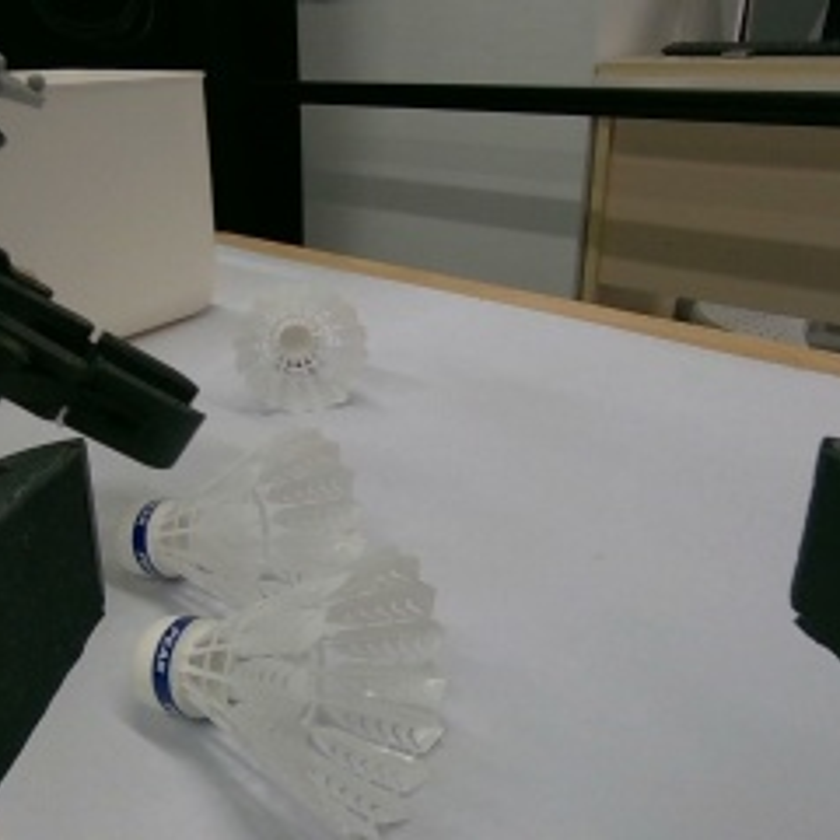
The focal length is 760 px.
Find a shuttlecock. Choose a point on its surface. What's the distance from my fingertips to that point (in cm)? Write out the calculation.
Where the fingertips would meet: at (439, 477), depth ≈ 11.2 cm
Shuttlecock: at (302, 341), depth ≈ 37.2 cm
Ahead = object depth - fingertip depth = 37.2 - 11.2 = 26.0 cm
Right of the fingertips ≈ -4.6 cm
Down from the fingertips ≈ -4.8 cm
Total distance = √(ahead² + right² + down²) = √(26.0² + (-4.6)² + (-4.8)²) = 26.8 cm
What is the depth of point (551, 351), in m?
0.438
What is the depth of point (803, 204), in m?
1.277
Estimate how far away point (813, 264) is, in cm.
129.9
